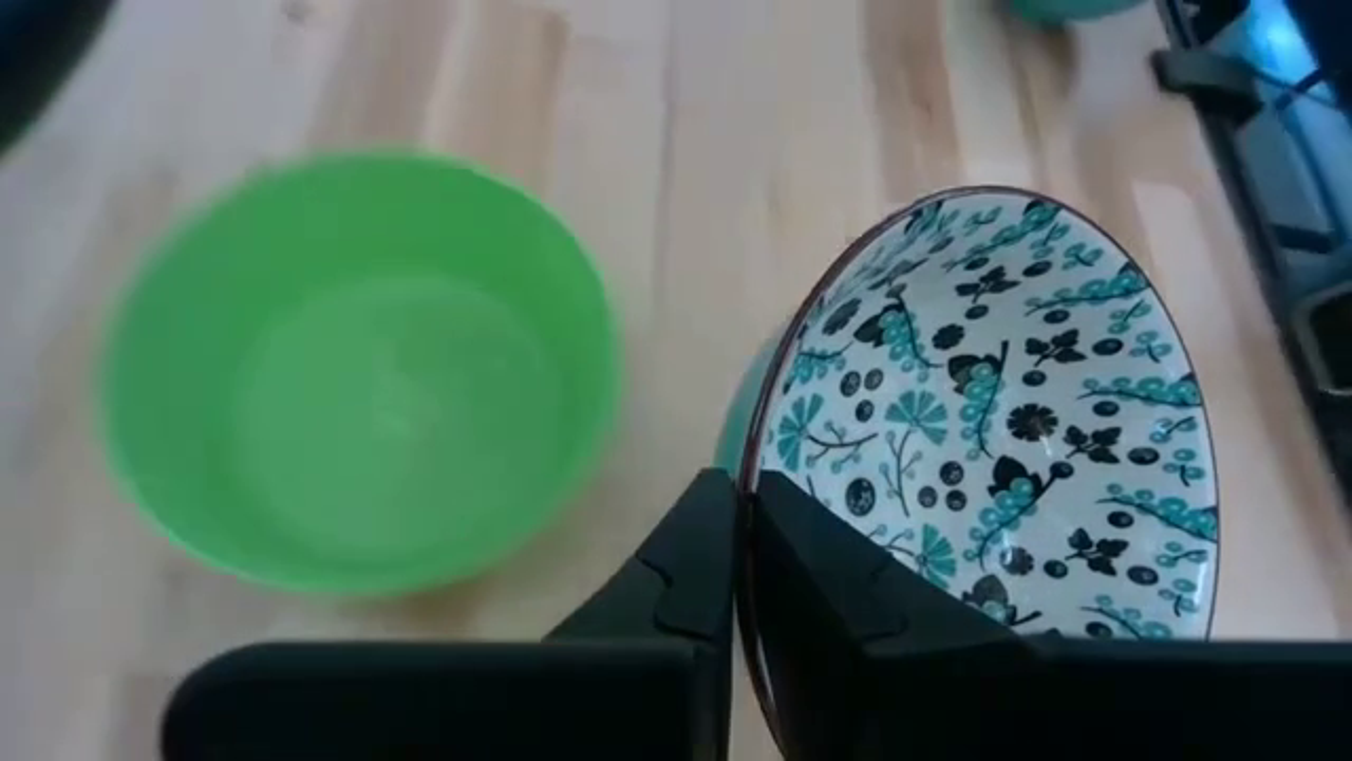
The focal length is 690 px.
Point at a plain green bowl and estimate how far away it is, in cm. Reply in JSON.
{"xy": [364, 360], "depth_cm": 20.6}
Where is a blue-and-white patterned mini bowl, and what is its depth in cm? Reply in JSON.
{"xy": [983, 419], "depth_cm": 17.1}
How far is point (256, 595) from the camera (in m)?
0.179
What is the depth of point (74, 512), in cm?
17.8
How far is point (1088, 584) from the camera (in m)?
0.160
